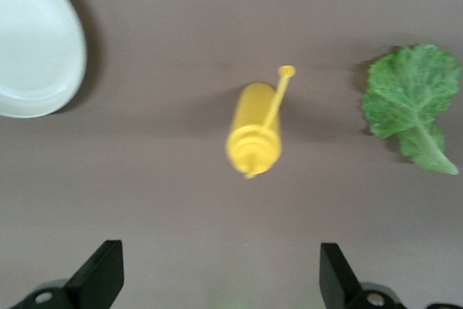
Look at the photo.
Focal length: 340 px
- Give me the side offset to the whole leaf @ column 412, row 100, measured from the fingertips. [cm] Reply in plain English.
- Measured left/right from the fingertips, the whole leaf @ column 412, row 100 sits 20.8 cm to the right.
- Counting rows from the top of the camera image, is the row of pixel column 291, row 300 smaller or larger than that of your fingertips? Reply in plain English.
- The row number is larger for pixel column 291, row 300.
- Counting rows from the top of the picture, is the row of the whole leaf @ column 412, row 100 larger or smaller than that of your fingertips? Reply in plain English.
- The row number is smaller for the whole leaf @ column 412, row 100.
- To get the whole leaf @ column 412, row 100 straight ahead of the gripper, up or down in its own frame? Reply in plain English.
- In the end effector's frame, the vertical direction toward the whole leaf @ column 412, row 100 is up.
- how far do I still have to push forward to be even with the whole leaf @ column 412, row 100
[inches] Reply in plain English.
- Depth-wise, along the approach, the whole leaf @ column 412, row 100 lies in front of the fingers by 9.4 in.
